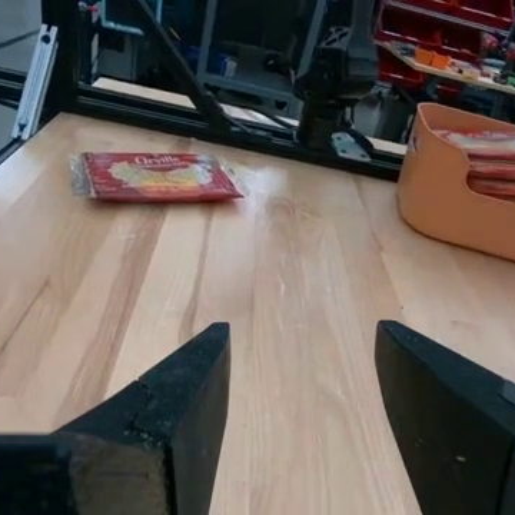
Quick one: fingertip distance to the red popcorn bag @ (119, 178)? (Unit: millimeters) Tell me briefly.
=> 407 millimeters from the fingertips.
